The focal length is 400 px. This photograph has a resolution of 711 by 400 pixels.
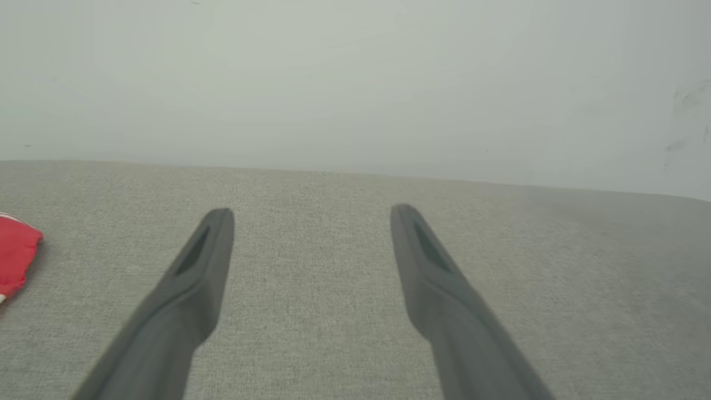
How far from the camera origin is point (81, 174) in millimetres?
402

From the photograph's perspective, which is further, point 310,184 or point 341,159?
point 341,159

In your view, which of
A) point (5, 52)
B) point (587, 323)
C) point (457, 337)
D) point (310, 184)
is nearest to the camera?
point (457, 337)

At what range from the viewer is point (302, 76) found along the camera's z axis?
584mm

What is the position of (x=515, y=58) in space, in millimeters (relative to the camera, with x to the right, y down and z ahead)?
(248, -220, 624)

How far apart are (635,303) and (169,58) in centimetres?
60.8

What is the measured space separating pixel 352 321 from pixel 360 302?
0.020m

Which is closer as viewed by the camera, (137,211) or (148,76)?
(137,211)

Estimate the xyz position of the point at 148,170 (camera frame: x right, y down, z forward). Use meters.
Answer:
(-0.234, -0.033, 0.432)

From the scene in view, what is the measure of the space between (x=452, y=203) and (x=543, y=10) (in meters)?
0.369

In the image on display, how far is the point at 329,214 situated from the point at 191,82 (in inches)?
13.20

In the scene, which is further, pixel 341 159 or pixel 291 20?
pixel 341 159

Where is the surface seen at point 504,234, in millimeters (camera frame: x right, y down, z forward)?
(145, 33, 399)

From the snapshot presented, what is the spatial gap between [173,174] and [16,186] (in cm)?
14.7

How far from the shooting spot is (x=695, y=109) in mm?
723

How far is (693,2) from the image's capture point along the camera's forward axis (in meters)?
0.629

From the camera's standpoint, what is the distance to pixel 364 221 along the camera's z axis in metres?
0.383

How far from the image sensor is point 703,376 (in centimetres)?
28.1

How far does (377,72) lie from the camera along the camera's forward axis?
598mm

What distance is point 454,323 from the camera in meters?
0.071

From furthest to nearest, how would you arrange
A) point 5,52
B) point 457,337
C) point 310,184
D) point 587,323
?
point 5,52 > point 310,184 > point 587,323 > point 457,337

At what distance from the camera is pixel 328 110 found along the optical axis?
61.5 centimetres

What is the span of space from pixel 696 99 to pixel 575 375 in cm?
70.9
